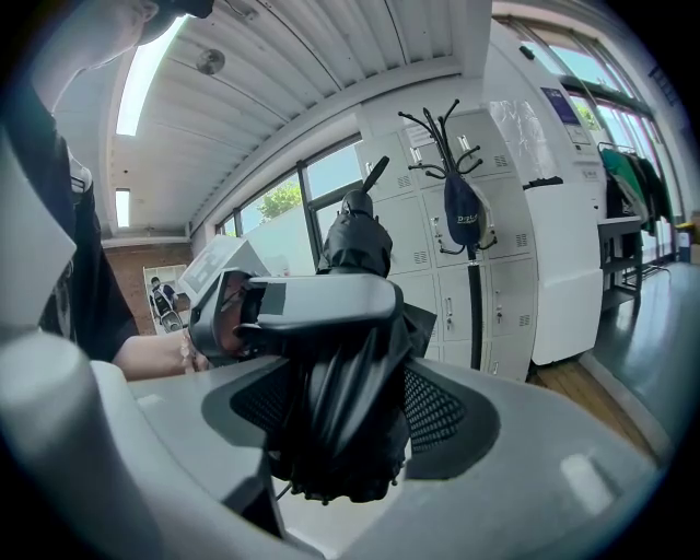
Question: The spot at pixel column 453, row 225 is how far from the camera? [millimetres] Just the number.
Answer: 558

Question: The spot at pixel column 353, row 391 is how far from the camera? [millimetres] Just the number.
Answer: 71

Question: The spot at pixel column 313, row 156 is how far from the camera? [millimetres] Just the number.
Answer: 1813

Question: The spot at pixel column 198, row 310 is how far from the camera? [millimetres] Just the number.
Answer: 111

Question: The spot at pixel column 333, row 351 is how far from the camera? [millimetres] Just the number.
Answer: 96

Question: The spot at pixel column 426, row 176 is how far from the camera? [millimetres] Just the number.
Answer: 773

